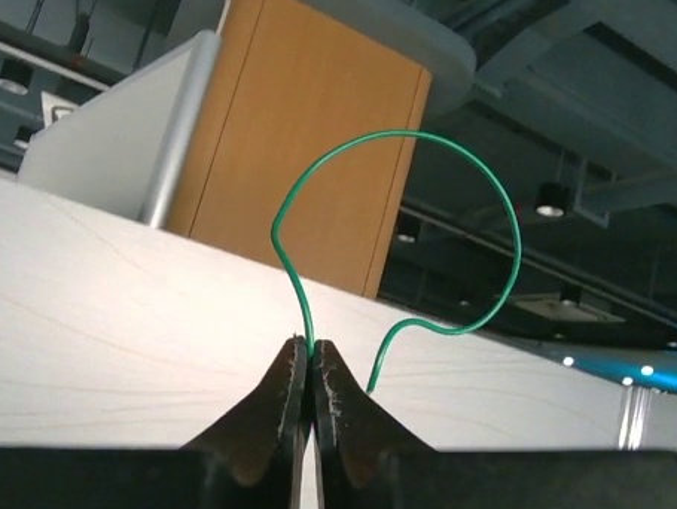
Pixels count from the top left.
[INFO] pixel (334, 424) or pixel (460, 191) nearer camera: pixel (334, 424)
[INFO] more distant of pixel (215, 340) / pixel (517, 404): pixel (517, 404)
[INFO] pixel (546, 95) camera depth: 235.4 cm
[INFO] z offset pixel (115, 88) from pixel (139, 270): 29.9 cm
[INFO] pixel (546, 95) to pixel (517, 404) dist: 179.7 cm
